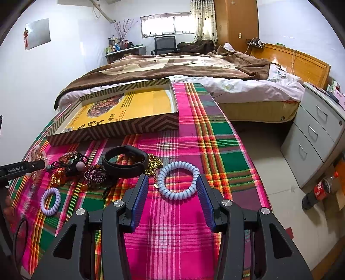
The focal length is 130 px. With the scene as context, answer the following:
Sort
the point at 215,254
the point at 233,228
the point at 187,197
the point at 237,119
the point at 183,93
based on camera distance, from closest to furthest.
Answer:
the point at 233,228, the point at 215,254, the point at 187,197, the point at 183,93, the point at 237,119

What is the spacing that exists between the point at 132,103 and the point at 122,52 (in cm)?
262.1

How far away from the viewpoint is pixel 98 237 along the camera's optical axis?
0.351 feet

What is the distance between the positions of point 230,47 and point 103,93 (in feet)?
6.61

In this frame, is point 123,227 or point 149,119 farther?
point 149,119

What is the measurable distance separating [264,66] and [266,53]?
75.0 cm

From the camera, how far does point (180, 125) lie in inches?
9.73

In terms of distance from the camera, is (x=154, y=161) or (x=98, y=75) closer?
(x=154, y=161)

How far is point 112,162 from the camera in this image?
0.19 metres

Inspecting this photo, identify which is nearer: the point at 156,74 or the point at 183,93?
the point at 183,93

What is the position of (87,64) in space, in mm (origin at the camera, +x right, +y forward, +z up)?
(-1356, 1526, 1302)

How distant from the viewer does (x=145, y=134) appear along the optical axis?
23.3 centimetres

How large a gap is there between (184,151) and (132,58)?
193.5 centimetres

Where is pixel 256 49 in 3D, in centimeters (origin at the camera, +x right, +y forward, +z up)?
(126.1, 128.3, 142.1)

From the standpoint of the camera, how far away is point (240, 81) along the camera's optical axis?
621 millimetres

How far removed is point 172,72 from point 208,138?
0.67m

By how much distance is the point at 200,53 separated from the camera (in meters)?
1.90

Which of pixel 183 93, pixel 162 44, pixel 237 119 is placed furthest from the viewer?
pixel 162 44

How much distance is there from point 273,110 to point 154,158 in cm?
83.7

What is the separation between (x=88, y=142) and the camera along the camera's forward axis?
233mm

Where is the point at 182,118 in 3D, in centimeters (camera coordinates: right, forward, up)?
(2.2, 26.5, 5.4)

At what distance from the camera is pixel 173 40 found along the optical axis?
6.731 ft

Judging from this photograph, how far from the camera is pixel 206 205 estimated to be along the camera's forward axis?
83 mm
